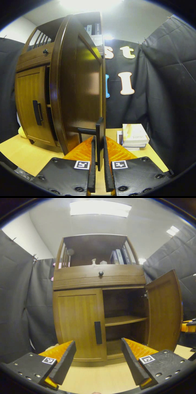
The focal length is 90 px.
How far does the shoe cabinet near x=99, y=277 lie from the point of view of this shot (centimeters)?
26.6 centimetres
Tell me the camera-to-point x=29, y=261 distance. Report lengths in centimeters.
46.2 centimetres
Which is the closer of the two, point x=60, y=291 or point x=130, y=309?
point x=60, y=291
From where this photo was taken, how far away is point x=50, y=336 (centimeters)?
47.5 centimetres
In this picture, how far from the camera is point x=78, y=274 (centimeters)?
26.4 centimetres
